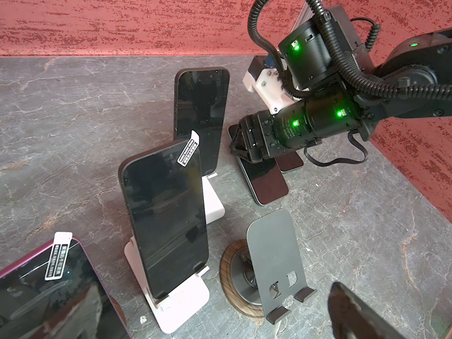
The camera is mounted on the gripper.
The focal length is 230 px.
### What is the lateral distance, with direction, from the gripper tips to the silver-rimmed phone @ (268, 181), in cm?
10.0 to the right

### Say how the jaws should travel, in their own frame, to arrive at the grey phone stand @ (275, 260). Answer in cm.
7.0 to the right, 11.4 down and 12.2 forward

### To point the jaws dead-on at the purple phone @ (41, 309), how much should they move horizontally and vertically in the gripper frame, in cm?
11.4 to the left and 6.1 down

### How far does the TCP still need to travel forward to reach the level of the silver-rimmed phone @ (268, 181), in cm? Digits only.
29.1

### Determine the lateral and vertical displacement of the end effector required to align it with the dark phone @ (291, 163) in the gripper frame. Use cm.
16.0 to the right and 11.7 down

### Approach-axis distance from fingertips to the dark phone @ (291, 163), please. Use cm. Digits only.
35.5

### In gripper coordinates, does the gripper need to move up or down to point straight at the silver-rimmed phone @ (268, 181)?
down

